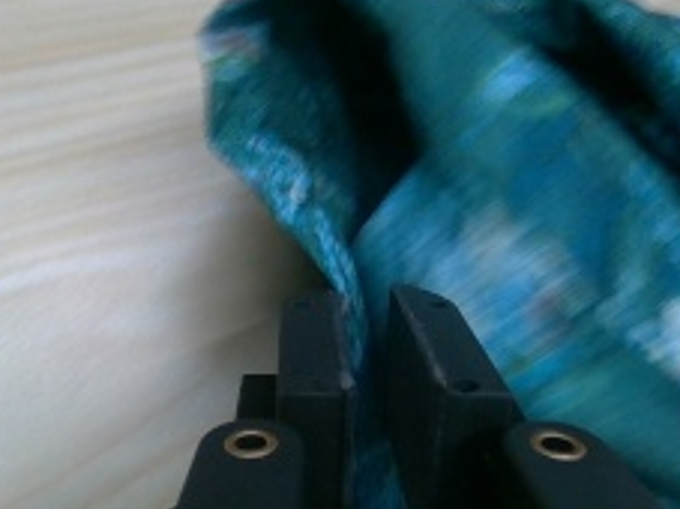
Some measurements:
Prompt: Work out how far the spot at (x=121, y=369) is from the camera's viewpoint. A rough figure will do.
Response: 0.12 m

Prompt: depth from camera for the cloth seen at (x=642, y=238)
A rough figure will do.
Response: 0.12 m

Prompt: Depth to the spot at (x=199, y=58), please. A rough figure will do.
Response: 0.17 m

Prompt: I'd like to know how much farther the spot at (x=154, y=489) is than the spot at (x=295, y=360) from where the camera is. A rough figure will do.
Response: 0.03 m

